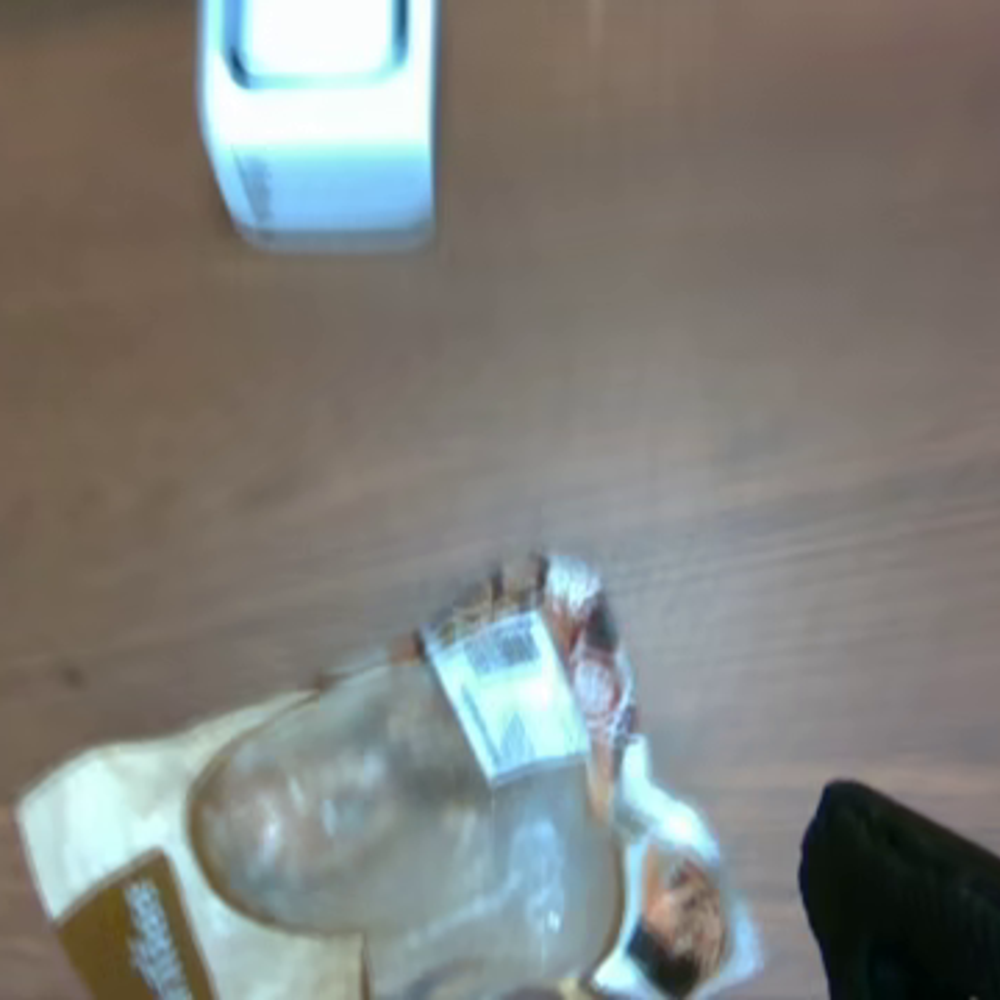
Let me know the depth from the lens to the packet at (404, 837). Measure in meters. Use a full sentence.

In this image, the depth of the packet at (404, 837) is roughly 0.28 meters.

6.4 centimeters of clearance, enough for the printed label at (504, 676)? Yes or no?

Yes.

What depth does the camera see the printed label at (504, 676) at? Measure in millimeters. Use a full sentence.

In camera coordinates, the printed label at (504, 676) has a depth of 300 millimeters.

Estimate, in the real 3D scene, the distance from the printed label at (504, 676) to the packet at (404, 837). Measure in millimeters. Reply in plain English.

Straight-line distance, the printed label at (504, 676) to the packet at (404, 837): 61 millimeters.

